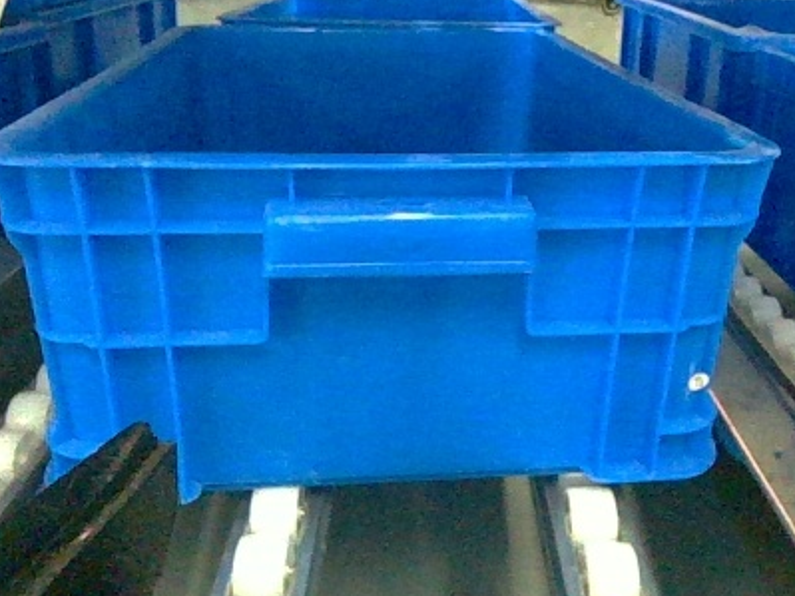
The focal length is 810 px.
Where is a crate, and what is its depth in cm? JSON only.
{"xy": [359, 256], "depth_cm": 30.2}
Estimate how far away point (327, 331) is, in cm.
33.2
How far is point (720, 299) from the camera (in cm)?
35.3
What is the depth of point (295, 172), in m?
0.298
